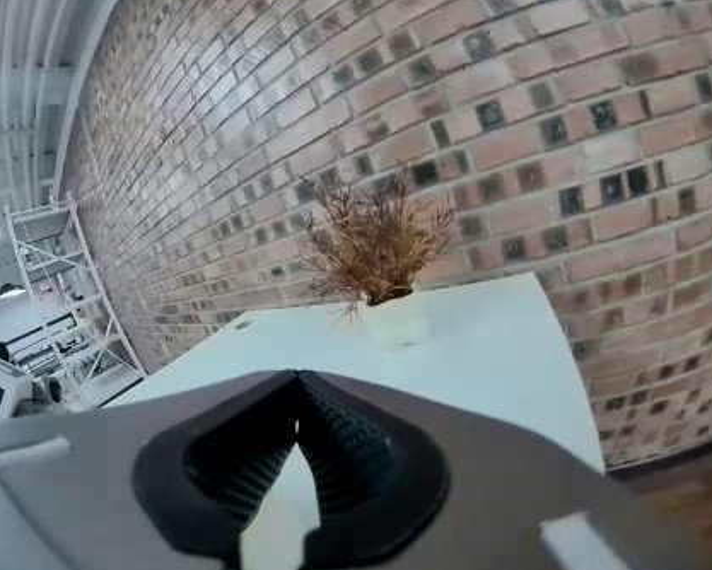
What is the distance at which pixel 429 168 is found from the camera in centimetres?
45.0

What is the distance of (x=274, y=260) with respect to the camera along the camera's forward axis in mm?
685

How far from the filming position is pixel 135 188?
2.762ft

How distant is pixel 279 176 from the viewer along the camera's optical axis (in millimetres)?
569

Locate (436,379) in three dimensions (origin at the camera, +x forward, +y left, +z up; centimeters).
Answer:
(32.0, -10.1, -11.7)

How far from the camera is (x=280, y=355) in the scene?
0.49 m

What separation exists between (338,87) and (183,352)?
1.46m

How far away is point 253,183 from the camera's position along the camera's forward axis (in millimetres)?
604

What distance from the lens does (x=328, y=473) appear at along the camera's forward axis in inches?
3.55

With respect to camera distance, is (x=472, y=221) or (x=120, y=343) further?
(x=120, y=343)

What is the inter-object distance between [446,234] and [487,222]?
0.08m

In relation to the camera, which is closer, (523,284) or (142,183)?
(523,284)

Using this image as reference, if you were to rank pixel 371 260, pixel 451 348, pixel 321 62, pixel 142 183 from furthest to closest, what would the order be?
pixel 142 183 → pixel 321 62 → pixel 451 348 → pixel 371 260

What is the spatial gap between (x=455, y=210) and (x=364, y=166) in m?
0.20

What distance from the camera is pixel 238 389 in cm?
8.6

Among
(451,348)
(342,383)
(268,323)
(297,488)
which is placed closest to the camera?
(342,383)

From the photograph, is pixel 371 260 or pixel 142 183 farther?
pixel 142 183

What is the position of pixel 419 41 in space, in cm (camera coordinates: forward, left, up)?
(34.7, -13.7, 42.2)

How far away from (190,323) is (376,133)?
1125 millimetres

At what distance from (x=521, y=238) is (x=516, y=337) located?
0.20 meters

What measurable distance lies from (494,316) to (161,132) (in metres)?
1.10

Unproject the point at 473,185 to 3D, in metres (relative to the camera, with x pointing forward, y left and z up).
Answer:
(0.437, -0.217, 0.172)

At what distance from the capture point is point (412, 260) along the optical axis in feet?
1.13
